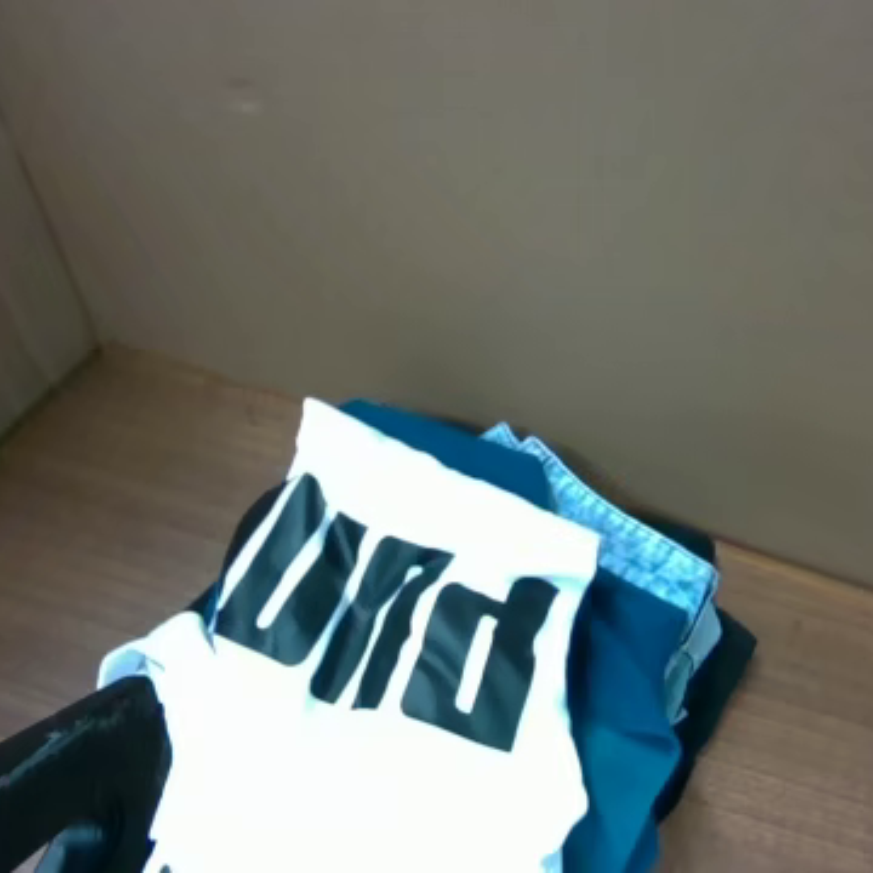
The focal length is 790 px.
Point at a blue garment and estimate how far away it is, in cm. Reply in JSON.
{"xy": [631, 626], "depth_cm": 39.6}
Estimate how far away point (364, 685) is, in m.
0.335
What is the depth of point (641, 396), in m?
0.474
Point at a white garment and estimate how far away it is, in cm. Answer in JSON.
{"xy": [314, 786], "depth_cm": 31.4}
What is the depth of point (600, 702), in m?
0.375
